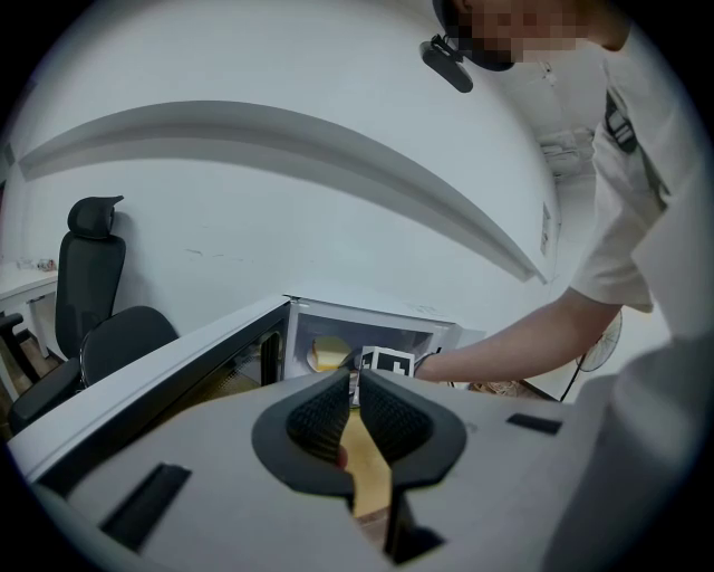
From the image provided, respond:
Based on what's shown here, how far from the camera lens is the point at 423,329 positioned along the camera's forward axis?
13.03 inches

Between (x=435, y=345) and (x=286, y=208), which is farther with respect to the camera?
(x=286, y=208)

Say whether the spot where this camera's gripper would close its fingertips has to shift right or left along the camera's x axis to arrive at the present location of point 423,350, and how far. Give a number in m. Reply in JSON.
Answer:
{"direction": "right", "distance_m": 0.145}

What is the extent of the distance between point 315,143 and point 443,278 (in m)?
0.923

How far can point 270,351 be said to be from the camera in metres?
0.243

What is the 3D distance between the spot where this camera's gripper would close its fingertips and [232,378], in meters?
0.159

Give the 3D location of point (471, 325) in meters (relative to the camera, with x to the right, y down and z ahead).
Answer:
(0.260, 0.093, 0.336)

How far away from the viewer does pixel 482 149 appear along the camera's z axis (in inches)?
26.05

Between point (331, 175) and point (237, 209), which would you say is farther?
point (331, 175)

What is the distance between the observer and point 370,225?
0.695 metres

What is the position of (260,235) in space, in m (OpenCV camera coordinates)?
(-0.353, -0.182, 0.552)

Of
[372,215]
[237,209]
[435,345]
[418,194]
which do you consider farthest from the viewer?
[418,194]

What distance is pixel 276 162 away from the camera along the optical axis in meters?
0.509

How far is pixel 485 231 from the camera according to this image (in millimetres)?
961

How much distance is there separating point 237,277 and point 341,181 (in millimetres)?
551

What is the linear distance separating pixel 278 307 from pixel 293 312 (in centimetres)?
6.6

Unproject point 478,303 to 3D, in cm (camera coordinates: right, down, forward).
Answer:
(91.5, 13.9, 111.3)

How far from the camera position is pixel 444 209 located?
0.824m

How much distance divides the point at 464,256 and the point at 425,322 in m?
0.863

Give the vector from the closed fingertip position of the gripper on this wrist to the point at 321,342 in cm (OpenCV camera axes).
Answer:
(-11.0, 11.2, 35.4)

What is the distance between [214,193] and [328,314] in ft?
2.044

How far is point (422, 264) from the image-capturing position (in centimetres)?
83.5

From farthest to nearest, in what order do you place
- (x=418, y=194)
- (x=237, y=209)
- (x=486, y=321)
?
(x=486, y=321) → (x=418, y=194) → (x=237, y=209)

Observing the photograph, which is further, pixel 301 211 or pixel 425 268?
pixel 425 268

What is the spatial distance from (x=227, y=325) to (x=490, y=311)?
1.683m

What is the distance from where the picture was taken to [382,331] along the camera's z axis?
22.67 inches

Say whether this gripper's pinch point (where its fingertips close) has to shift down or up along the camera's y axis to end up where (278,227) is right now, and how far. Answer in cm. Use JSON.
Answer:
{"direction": "up", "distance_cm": 26.6}
